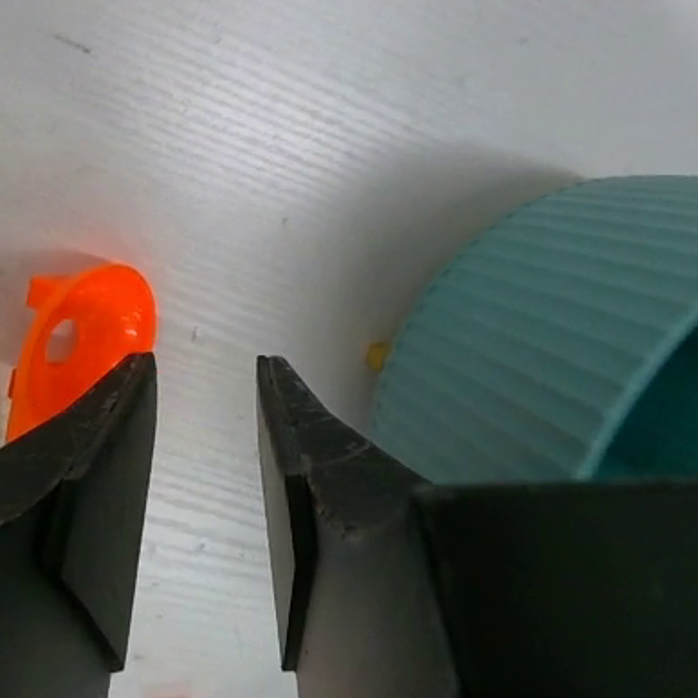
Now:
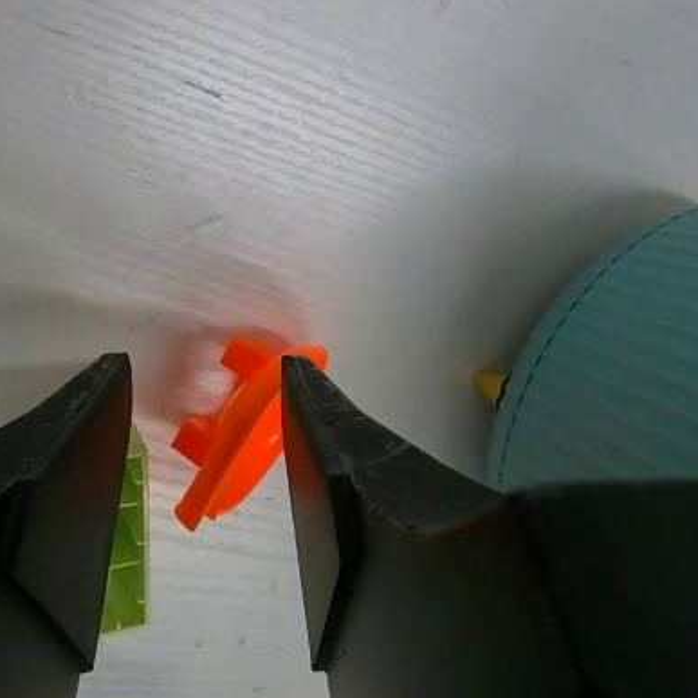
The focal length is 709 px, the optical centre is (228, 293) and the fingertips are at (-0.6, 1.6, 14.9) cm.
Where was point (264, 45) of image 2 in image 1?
[135, 5]
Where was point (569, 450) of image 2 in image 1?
[427, 414]
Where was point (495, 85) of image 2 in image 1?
[380, 56]
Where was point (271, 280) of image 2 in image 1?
[143, 234]
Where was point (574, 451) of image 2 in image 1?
[431, 416]
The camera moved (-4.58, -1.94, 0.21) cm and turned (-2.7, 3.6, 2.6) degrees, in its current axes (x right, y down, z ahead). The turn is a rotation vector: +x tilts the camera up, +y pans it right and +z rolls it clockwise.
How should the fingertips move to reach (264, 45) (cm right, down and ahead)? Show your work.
Match in image 1: (135, 5)
Lens distortion: small
Corrected for the turn = (135, 5) rotated by (2.7, -3.6, -2.6) degrees = (73, -32)
Parallax in x = 73 − 264 = -191 px
Pixels from centre = 73 − 228 = -155 px
Depth = (focal length × move right − pixels from centre × move ahead) / parallax = (709 × (-4.58) − (-155) × 0.21) / (-191) = (-3247.22 − (-32.55)) / (-191) = -3214.67 / (-191) = 16.8 cm
Right of the camera = (x − centre x) × depth / focal length = (264 − 228) × 16.8 / 709 = 0.9 cm
Down from the camera = (y − centre y) × depth / focal length = (45 − 293) × 16.8 / 709 = -5.9 cm
Offset = (right, down, depth) − fingertips = (0.9, -5.9, 16.8) − (-0.6, 1.6, 14.9) = (1.5, -7.5, 1.9) cm
Between the fingers? no
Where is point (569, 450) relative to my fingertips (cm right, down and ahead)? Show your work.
Match in image 1: (427, 414)
Lens distortion: small
Corrected for the turn = (427, 414) rotated by (2.7, -3.6, -2.6) degrees = (383, 370)
Parallax in x = 383 − 569 = -186 px
Pixels from centre = 383 − 228 = 155 px
Depth = (focal length × move right − pixels from centre × move ahead) / parallax = (709 × (-4.58) − 155 × 0.21) / (-186) = (-3247.22 − 32.55) / (-186) = -3279.77 / (-186) = 17.6 cm
Right of the camera = (x − centre x) × depth / focal length = (569 − 228) × 17.6 / 709 = 8.5 cm
Down from the camera = (y − centre y) × depth / focal length = (450 − 293) × 17.6 / 709 = 3.9 cm
Offset = (right, down, depth) − fingertips = (8.5, 3.9, 17.6) − (-0.6, 1.6, 14.9) = (9.1, 2.3, 2.7) cm
Between the fingers? no
